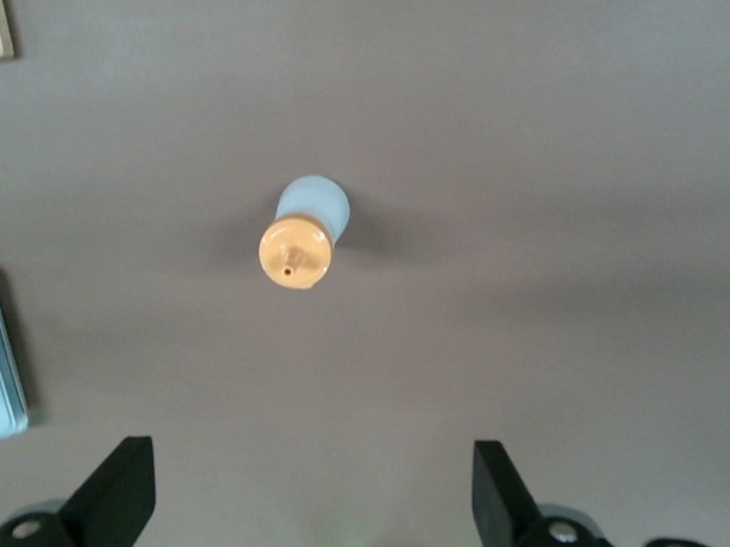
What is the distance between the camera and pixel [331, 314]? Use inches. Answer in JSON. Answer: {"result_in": 22.8}
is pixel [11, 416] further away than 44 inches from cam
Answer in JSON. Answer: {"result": false}
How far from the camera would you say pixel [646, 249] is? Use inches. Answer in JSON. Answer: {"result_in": 21.5}
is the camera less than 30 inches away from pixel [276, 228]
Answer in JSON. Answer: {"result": true}
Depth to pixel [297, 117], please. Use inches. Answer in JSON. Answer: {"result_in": 20.3}
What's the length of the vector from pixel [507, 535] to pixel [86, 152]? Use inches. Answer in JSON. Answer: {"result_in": 21.5}
